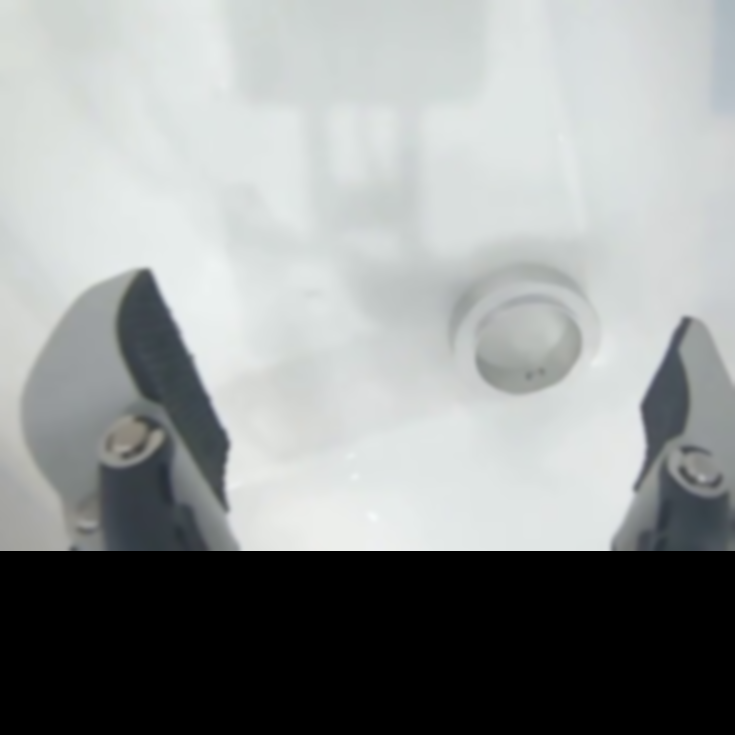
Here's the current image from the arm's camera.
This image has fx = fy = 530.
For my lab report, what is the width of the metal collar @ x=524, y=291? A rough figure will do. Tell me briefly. Width-wise, the metal collar @ x=524, y=291 comes in at 0.05 m.
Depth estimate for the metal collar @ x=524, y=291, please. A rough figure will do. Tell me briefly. The camera is separated from the metal collar @ x=524, y=291 by 0.16 m.
